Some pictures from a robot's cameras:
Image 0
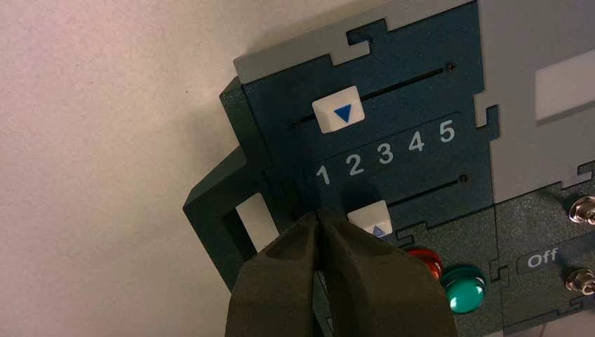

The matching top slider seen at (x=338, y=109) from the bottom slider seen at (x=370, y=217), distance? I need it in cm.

About 5.5cm

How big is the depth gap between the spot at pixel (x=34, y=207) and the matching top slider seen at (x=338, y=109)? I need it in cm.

About 10.8cm

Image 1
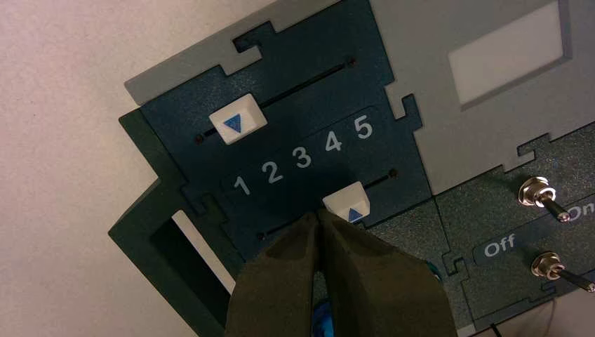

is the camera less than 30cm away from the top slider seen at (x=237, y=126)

Yes

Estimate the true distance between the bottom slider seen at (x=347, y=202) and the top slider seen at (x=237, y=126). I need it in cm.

About 6.1cm

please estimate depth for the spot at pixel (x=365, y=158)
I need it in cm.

About 13.9cm

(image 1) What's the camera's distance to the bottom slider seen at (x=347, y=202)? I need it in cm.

About 14.0cm

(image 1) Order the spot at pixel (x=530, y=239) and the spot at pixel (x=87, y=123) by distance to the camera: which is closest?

The spot at pixel (x=530, y=239)

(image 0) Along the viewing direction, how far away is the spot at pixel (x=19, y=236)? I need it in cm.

About 23.0cm

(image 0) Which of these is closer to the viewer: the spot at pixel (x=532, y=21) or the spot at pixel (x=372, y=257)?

The spot at pixel (x=372, y=257)

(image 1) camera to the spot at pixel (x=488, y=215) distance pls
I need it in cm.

About 15.9cm

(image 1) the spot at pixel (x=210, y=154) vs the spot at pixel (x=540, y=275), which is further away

The spot at pixel (x=540, y=275)

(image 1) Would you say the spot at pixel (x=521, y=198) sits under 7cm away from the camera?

No

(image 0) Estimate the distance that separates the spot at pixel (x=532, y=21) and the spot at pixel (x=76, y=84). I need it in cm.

About 25.2cm

